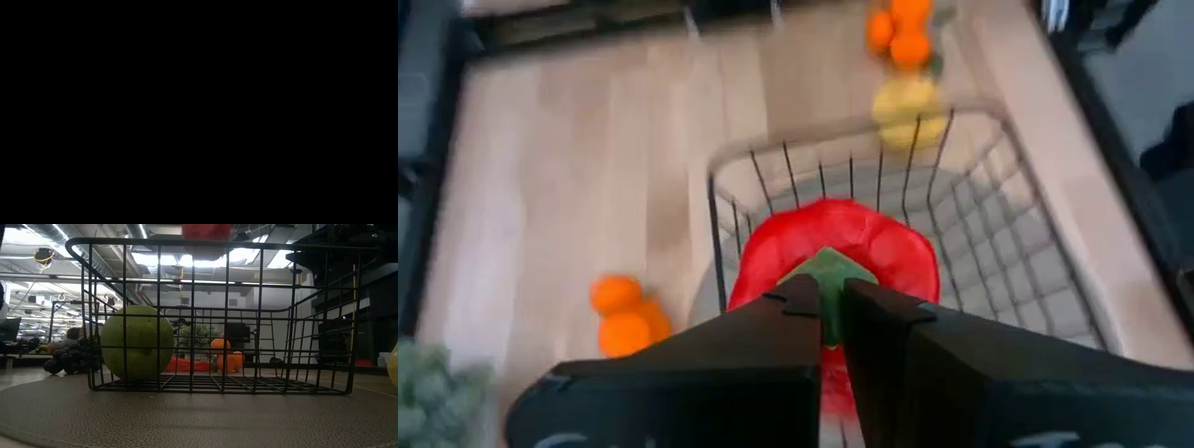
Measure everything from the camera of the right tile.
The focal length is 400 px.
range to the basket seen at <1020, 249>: 15 inches
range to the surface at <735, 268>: 16 inches
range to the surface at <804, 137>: 18 inches
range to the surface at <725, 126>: 18 inches
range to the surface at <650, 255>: 16 inches
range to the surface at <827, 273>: 4 inches
